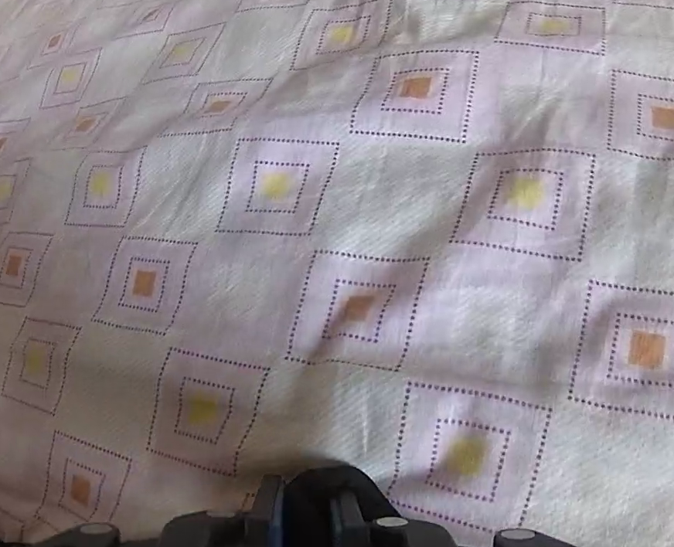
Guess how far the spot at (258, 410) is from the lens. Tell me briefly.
Roughly 17.9 cm.
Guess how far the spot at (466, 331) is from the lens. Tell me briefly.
Roughly 16.8 cm.
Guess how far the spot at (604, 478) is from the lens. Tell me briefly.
Roughly 13.7 cm.
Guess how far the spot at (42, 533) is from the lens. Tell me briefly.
Roughly 18.8 cm.
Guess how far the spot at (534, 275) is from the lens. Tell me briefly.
Roughly 16.8 cm.
